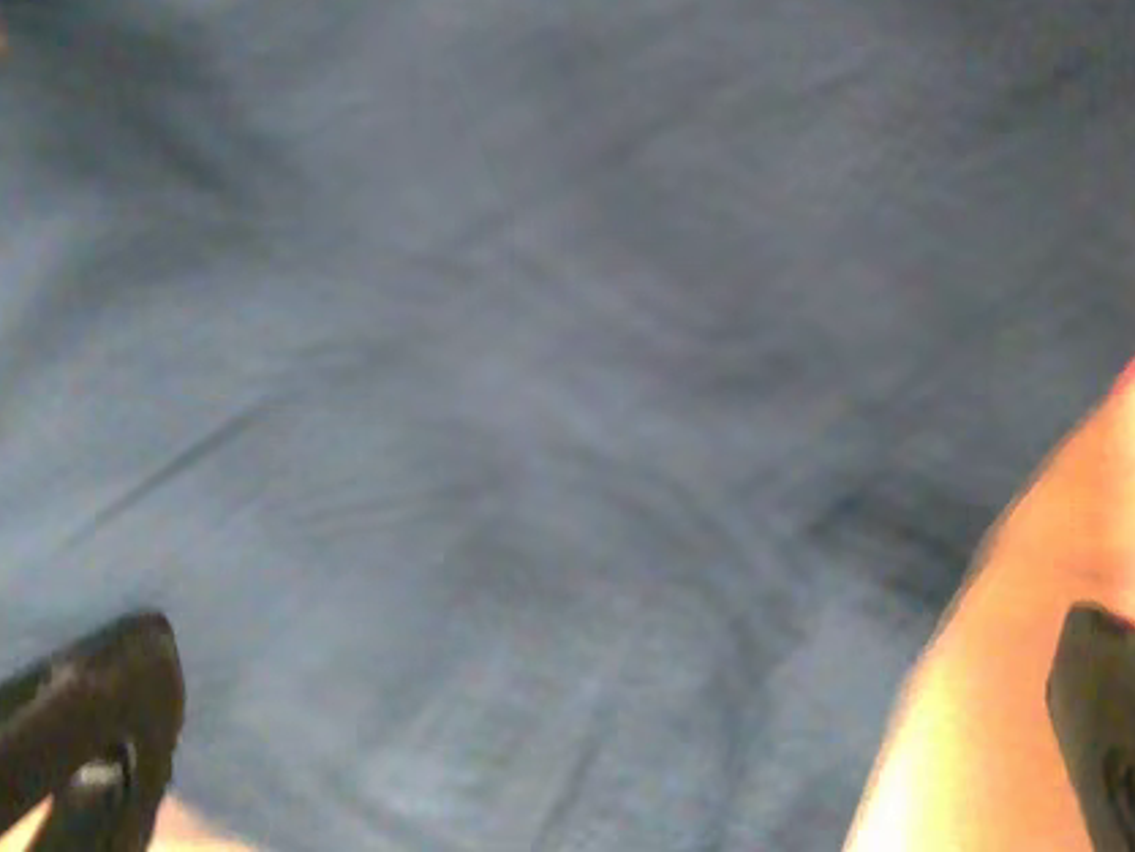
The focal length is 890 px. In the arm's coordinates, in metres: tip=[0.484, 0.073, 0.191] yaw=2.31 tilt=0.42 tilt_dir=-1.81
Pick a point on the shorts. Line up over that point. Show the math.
Shorts: pixel (510, 338)
Going straight down, the gripper lands at: (761, 418)
Offset right in the image ≈ -0.086 m
Offset up in the image ≈ 0.024 m
Image right, in the arm's axes = (cos(yaw), sin(yaw)) = (cos(2.31), sin(2.31)) = (-0.674, 0.739)
Image up, in the arm's axes = (-sin(yaw), cos(yaw)) = (-0.739, -0.674)
Move = offset right × image right + offset up × image up = -0.086 × (-0.674, 0.739) + 0.024 × (-0.739, -0.674) = (0.040, -0.080) m
Target = tip + move = (0.484, 0.073) + (0.040, -0.080) = (0.524, -0.007) m
Distance to move = √(0.040² + (-0.080)²) = 0.089 m
Lined up to begin with (within 0.02 m)? 0.089 ≥ 0.02, so no
